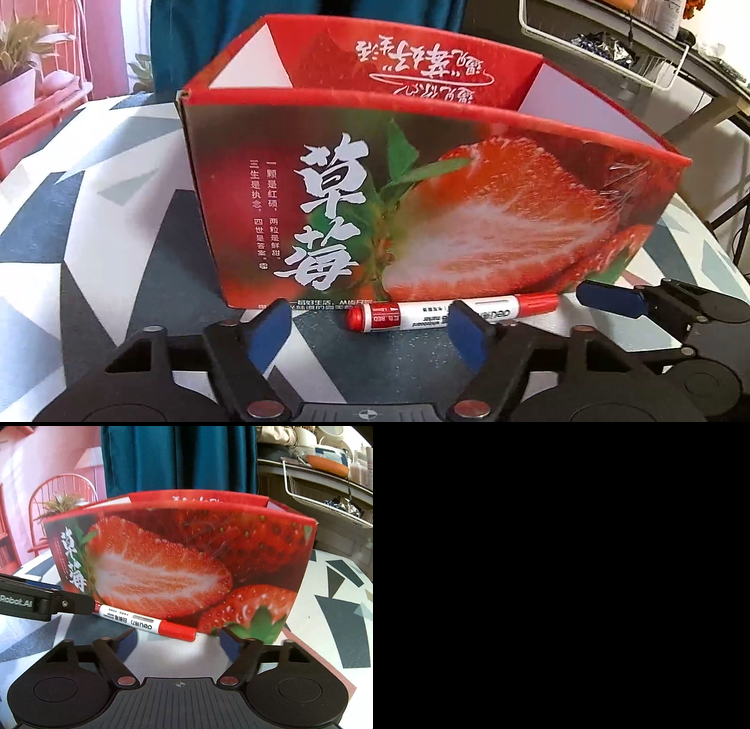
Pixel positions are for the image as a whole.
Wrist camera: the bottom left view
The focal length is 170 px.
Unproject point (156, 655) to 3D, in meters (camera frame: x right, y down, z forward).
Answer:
(-0.021, 0.064, 0.158)

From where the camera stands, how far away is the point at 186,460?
0.42 metres

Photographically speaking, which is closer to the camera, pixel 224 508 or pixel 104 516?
pixel 224 508

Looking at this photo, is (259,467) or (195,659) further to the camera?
(259,467)

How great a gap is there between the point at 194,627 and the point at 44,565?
426mm

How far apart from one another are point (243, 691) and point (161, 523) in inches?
4.66

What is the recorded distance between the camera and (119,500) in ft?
1.03

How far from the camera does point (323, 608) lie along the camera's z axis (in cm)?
19.1

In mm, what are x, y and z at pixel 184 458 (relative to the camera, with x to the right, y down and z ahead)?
(18, -391, 415)

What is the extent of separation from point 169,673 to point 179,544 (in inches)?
4.29

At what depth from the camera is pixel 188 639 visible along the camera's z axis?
0.547ft

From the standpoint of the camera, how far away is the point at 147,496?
0.33 m

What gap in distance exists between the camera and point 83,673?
0.180ft

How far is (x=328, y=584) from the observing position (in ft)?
0.79

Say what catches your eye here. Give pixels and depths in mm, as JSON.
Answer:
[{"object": "red chair", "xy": [62, 492], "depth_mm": 654}]

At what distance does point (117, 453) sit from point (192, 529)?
0.50 meters

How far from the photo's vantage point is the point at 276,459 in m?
0.42

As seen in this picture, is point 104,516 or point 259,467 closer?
point 104,516
